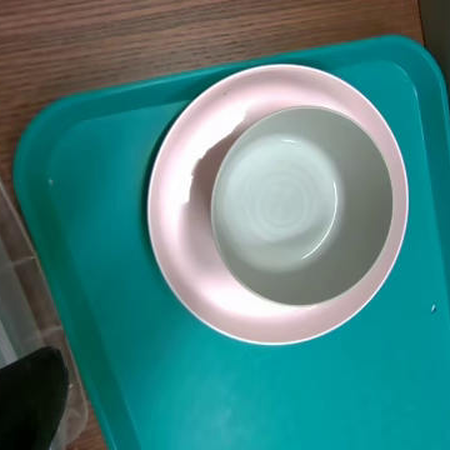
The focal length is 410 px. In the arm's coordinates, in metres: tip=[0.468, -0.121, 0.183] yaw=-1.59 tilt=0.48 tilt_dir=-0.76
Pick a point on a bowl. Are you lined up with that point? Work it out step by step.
Bowl: pixel (301, 199)
Where the gripper would land: (170, 251)
Gap right in the image: about 0.095 m
Gap up in the image: about 0.032 m
Image right, in the arm's axes = (cos(yaw), sin(yaw)) = (cos(-1.59), sin(-1.59)) = (-0.019, -1.000)
Image up, in the arm's axes = (-sin(yaw), cos(yaw)) = (1.000, -0.019)
Move = gap right * image right + gap up * image up = 0.095 * (-0.019, -1.000) + 0.032 * (1.000, -0.019) = (0.030, -0.096) m
Goal = tip + move = (0.468, -0.121) + (0.030, -0.096) = (0.498, -0.217) m
Distance to move = sqrt(0.030^2 + (-0.096)^2) = 0.101 m
Lined up (within 0.02 m)? 0.101 >= 0.02, so no
